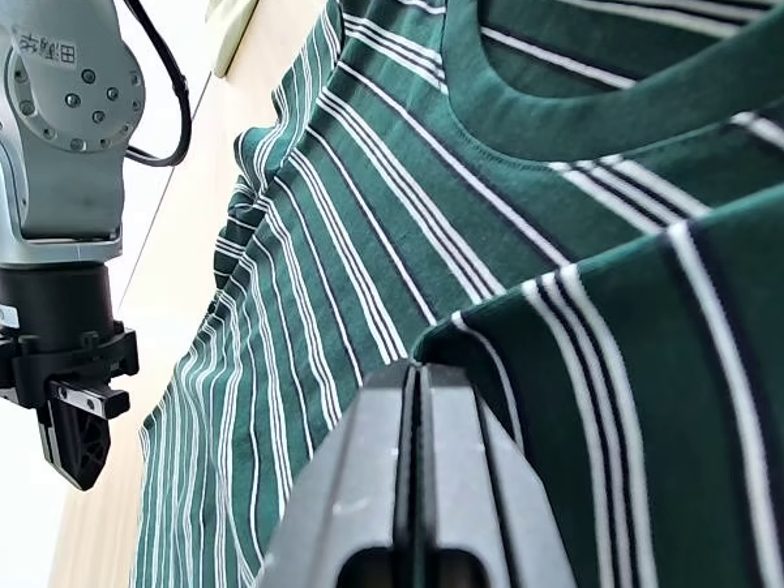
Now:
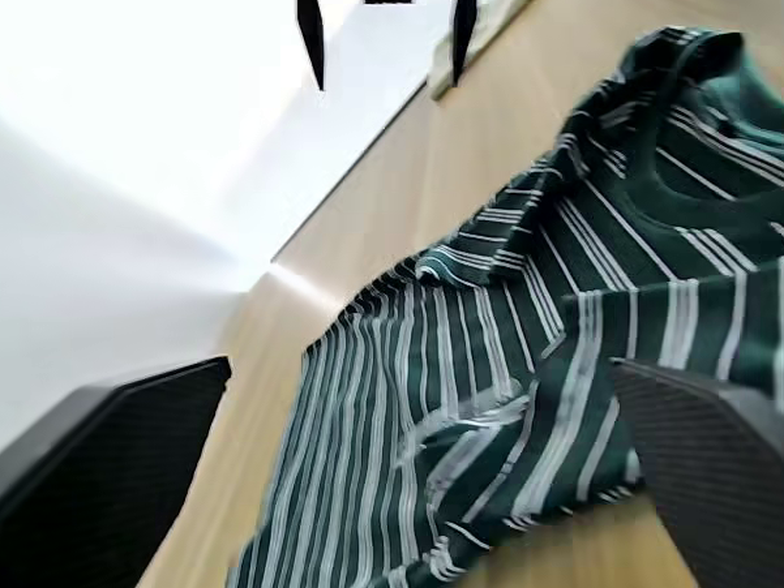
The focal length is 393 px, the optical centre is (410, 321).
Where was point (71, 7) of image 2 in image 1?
out of view
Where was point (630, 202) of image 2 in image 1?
[466, 133]
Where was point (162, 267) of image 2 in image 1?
out of view
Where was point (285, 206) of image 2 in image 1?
hidden
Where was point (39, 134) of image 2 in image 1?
out of view
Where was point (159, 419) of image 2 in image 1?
on the gripper
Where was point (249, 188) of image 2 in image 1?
hidden
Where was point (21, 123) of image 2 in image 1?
out of view
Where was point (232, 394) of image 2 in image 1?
[87, 499]
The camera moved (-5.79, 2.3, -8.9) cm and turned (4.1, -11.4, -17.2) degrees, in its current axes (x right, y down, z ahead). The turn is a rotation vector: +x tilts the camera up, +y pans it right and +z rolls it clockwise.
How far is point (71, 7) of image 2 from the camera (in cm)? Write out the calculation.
Same point in image 1: out of view, so can't triangulate
Estimated depth ≈ 58.1 cm
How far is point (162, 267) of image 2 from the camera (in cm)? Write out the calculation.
Same point in image 1: out of view, so can't triangulate
Estimated depth ≈ 79.4 cm
